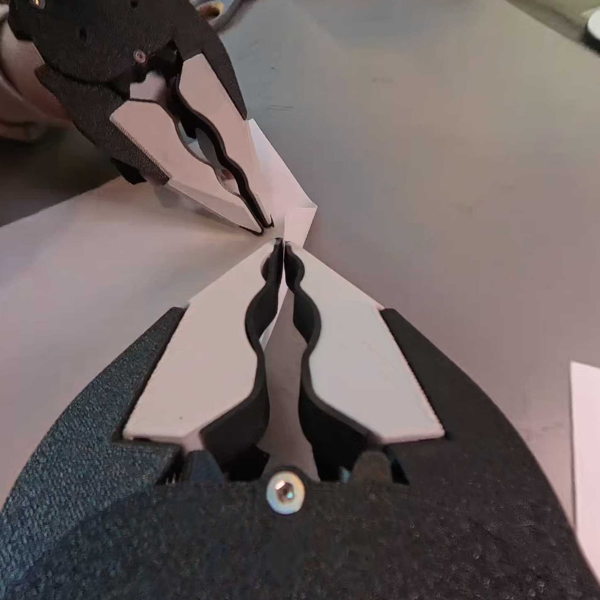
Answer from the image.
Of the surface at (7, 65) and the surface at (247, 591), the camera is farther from the surface at (7, 65).
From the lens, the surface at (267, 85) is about 28.6 cm away.
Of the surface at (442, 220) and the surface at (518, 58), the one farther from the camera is the surface at (518, 58).
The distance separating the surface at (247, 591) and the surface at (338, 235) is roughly 19.0 cm.
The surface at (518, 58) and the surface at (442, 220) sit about 18.4 cm from each other.
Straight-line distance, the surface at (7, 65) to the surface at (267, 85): 18.6 cm.
